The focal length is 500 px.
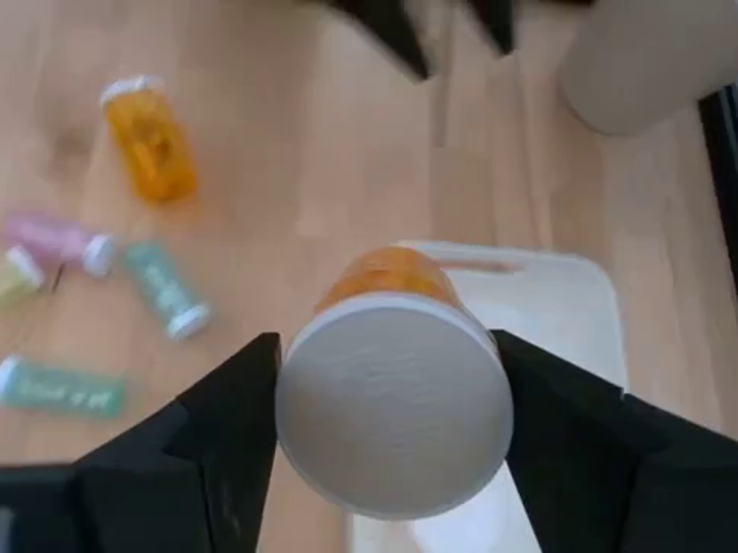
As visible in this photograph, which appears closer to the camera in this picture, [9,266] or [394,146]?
[9,266]

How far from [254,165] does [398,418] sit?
29.3 centimetres

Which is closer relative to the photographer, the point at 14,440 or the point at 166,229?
the point at 14,440

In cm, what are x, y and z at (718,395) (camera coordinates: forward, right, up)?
(36.9, 24.7, -8.5)

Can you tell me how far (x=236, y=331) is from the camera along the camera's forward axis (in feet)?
1.029

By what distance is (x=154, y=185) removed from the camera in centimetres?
31.2

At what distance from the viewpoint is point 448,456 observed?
3.62 inches

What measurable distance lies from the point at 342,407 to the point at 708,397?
0.374 metres

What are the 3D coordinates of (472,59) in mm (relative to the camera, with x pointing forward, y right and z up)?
(415, 84, 178)

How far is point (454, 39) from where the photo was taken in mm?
418

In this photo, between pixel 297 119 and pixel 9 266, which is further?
pixel 297 119

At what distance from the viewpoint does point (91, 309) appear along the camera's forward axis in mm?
299

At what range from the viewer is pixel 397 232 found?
35.5cm

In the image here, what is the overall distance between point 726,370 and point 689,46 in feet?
0.742

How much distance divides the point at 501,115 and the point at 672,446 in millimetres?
375

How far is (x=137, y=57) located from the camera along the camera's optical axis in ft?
1.173

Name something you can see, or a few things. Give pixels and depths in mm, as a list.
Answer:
- white cap (395, 403): 90 mm

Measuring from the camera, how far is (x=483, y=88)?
40.9cm
